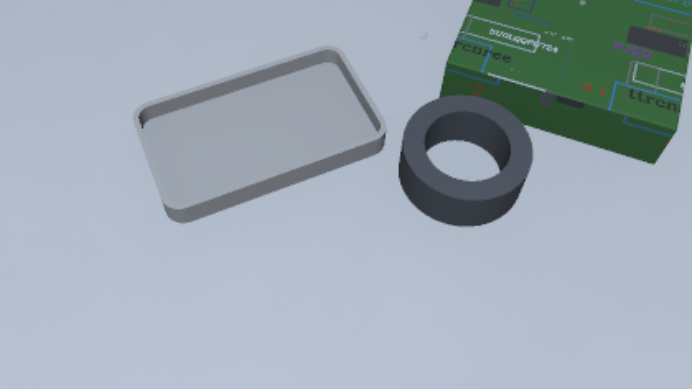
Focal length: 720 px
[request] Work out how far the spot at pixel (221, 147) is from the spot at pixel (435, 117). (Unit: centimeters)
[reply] 9 cm.
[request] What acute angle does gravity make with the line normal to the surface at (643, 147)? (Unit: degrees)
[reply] 90 deg.
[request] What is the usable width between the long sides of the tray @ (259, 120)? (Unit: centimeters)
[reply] 5 cm.
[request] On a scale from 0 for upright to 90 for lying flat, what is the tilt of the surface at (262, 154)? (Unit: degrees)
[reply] 90 deg.
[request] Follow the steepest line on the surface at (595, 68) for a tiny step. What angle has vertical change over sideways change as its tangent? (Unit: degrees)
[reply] 0 deg.
